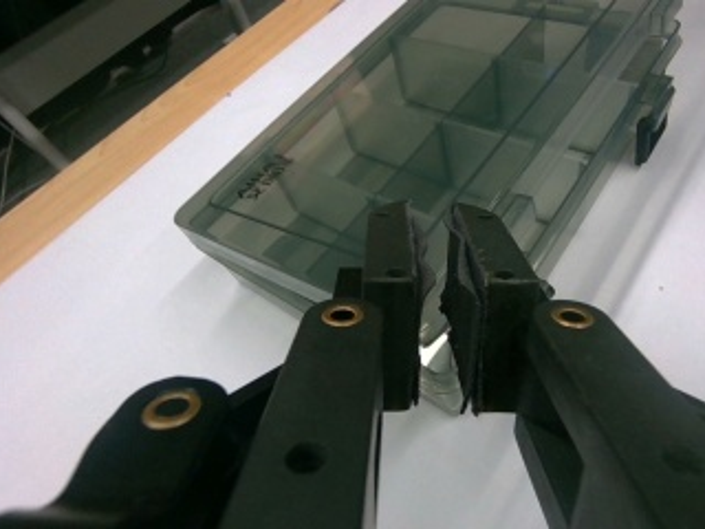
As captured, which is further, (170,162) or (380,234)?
(170,162)

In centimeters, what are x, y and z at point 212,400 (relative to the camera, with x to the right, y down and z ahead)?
(-1.8, 1.8, 6.5)

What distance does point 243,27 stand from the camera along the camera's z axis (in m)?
1.726

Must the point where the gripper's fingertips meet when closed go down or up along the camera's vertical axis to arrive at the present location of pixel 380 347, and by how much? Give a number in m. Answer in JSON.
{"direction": "down", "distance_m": 0.017}

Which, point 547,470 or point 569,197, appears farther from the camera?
point 569,197

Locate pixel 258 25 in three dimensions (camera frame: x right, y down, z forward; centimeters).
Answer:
(-8.4, -21.7, 44.2)

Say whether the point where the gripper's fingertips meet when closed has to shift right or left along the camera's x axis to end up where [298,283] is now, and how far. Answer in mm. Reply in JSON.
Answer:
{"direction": "left", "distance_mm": 34}

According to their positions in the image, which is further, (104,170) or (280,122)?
(104,170)

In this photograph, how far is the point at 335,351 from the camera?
2.74 inches

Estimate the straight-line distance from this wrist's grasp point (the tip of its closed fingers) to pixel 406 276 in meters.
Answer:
0.025

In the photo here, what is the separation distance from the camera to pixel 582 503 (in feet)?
0.194

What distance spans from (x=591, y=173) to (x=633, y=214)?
0.045 m

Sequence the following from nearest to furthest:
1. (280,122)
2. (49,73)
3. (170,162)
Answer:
1. (280,122)
2. (170,162)
3. (49,73)

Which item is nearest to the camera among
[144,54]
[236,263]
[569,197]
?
[569,197]

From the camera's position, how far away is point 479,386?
89mm

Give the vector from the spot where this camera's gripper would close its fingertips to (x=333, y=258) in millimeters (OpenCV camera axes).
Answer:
(-21, 3, 67)

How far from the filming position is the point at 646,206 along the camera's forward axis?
19.7 centimetres

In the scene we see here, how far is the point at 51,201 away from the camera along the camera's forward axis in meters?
0.361

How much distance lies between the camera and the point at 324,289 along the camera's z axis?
0.164 meters

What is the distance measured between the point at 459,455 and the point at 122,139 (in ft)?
1.145

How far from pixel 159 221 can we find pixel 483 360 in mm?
242

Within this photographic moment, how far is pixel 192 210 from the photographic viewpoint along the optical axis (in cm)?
20.9

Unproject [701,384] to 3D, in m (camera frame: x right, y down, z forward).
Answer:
(0.118, 0.041, 0.151)

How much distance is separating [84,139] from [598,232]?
188.8 centimetres

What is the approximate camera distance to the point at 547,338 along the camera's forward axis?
0.231 ft

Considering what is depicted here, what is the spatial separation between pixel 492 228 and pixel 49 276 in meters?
0.268

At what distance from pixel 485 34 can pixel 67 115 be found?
6.594 ft
